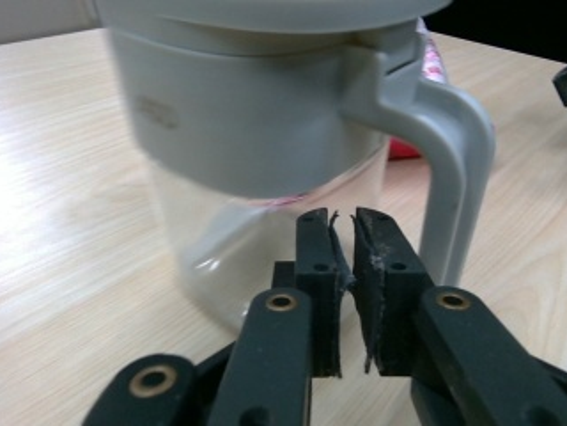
[request] Is the jug seen at (264, 134) nearer the camera than the worktop seen at (32, 267), or is it the reverse?
[reply] the jug
[request] Check whether the distance from the camera to the spot at (199, 171) exceeds 20 cm.
[reply] no
[request] For this image, determine the depth of the spot at (502, 105).
[reply] 31.6 cm
